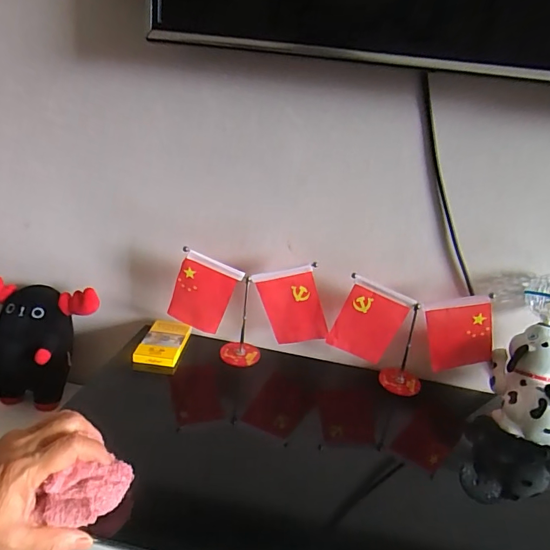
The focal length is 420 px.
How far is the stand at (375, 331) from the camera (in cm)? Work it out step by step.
Edge pixels: (324, 340), (492, 340)
Actual span ~ 22.7 cm
Span in pixels = 492 - 324 = 168 px
Depth = focal length * actual span / span in pixels = 420 * 22.7 / 168 = 56.8 cm
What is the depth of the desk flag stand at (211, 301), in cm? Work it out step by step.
Edge pixels: (167, 312), (323, 312)
Actual span ~ 22.3 cm
Span in pixels = 323 - 167 = 156 px
Depth = focal length * actual span / span in pixels = 420 * 22.3 / 156 = 60.0 cm
